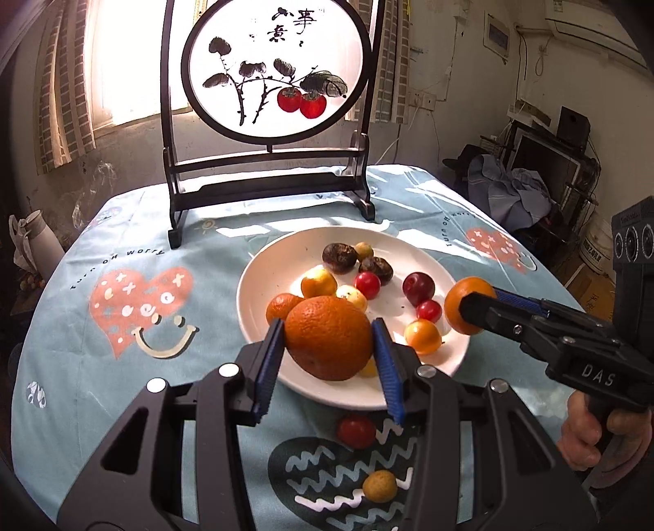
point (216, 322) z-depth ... 24.9 cm
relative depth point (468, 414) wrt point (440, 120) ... -102.2 cm
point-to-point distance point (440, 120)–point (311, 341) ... 138.2 cm
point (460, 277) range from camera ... 32.6 cm
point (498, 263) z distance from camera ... 35.7 cm
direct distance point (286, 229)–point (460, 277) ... 26.9 cm
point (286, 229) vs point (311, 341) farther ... point (286, 229)
